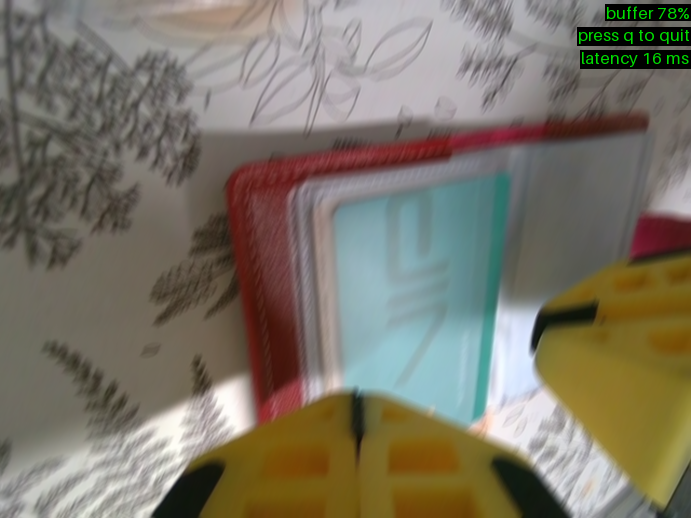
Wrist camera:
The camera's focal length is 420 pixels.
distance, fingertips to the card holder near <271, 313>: 2.9 cm.
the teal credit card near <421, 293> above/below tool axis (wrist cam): 1.6 cm up.
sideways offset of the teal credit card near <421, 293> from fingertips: 1.7 cm right.
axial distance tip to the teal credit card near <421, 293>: 2.7 cm.
